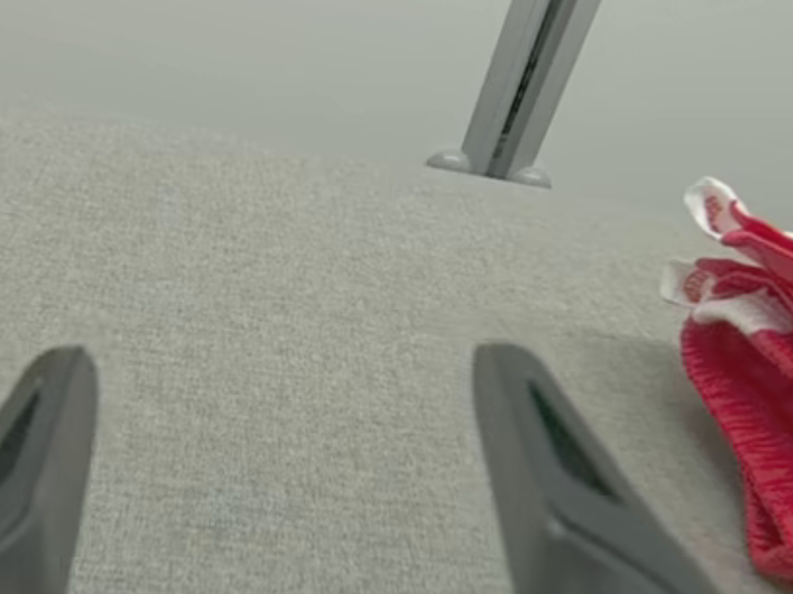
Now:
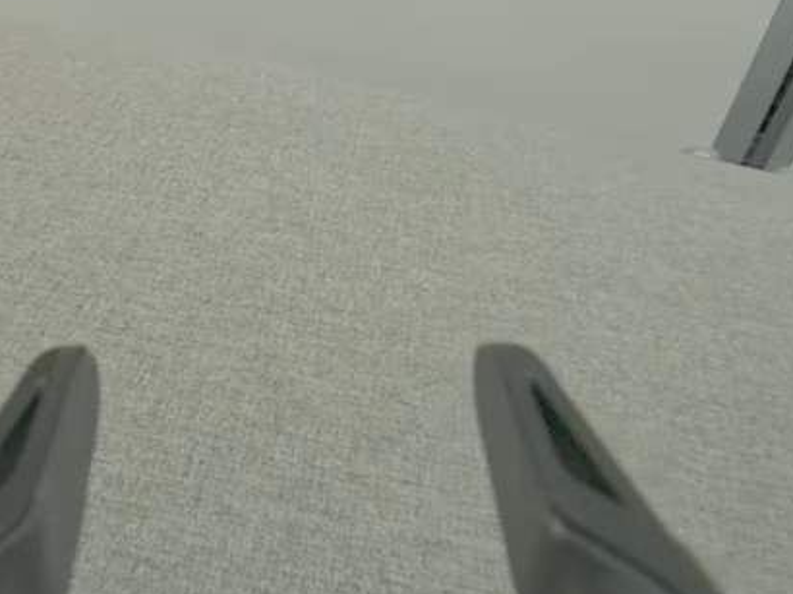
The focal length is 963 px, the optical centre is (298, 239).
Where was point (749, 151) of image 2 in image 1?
[495, 154]
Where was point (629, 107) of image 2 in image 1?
[380, 114]
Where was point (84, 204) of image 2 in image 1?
out of view
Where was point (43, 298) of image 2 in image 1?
out of view
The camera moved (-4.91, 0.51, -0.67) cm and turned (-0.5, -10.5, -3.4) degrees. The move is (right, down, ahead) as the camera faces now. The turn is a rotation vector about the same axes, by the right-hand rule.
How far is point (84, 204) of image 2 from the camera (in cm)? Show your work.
In image 1: out of view, so can't triangulate
Depth ≈ 30.4 cm
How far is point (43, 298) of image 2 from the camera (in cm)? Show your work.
In image 1: out of view, so can't triangulate
Depth ≈ 26.0 cm
